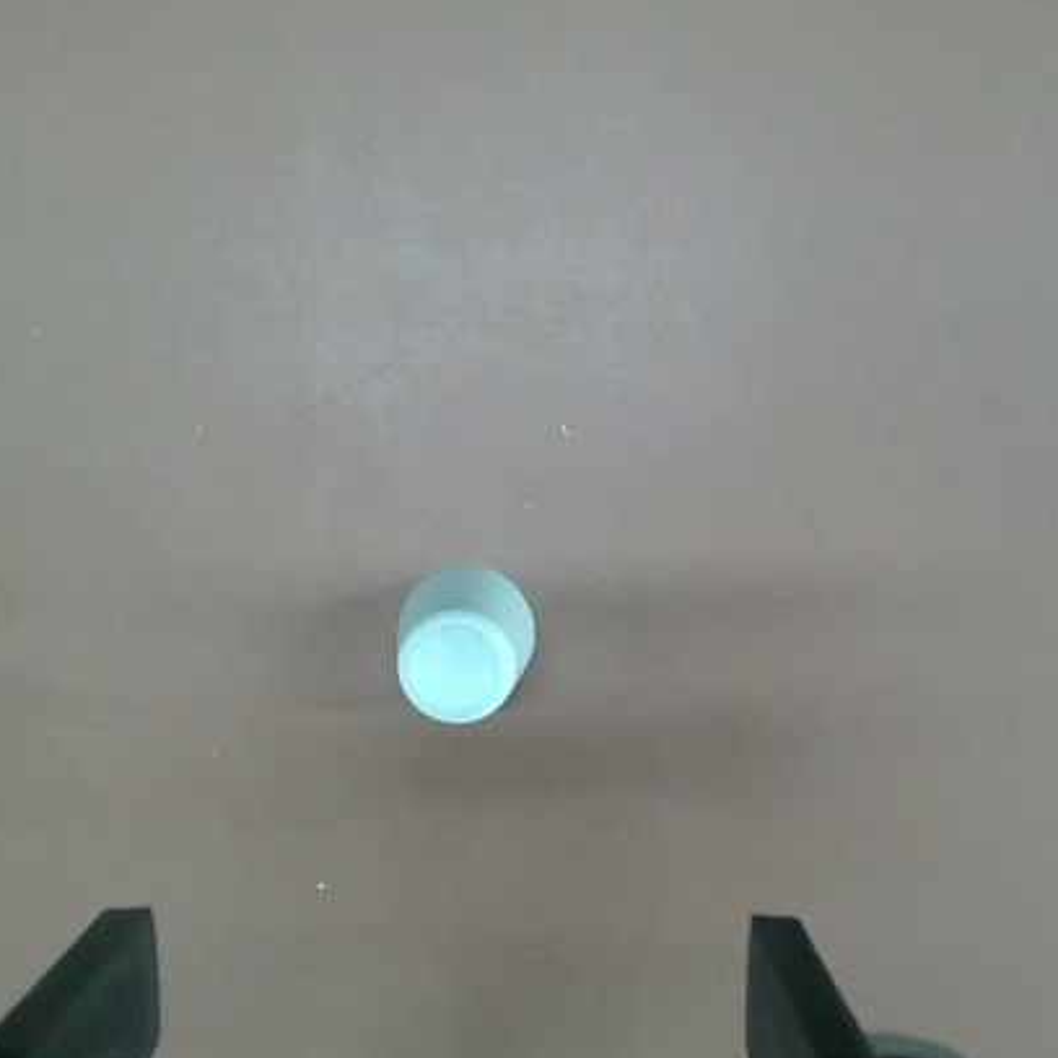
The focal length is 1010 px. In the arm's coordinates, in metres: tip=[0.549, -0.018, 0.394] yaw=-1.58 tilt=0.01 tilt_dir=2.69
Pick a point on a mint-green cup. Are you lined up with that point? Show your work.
Mint-green cup: at (465, 652)
Spot straight below the gripper: (507, 599)
Error right in the image ≈ -0.019 m
Error up in the image ≈ -0.017 m
Image right, in the arm's axes = (cos(yaw), sin(yaw)) = (cos(-1.58), sin(-1.58)) = (-0.009, -1.000)
Image up, in the arm's axes = (-sin(yaw), cos(yaw)) = (1.000, -0.009)
Move = error right × image right + error up × image up = -0.019 × (-0.009, -1.000) + (-0.017) × (1.000, -0.009) = (-0.017, 0.019) m
New position = tip + move = (0.549, -0.018) + (-0.017, 0.019) = (0.532, 0.001) m
Length of the move = √((-0.017)² + 0.019²) = 0.025 m
Lined up (within 0.02 m)? 0.025 ≥ 0.02, so no
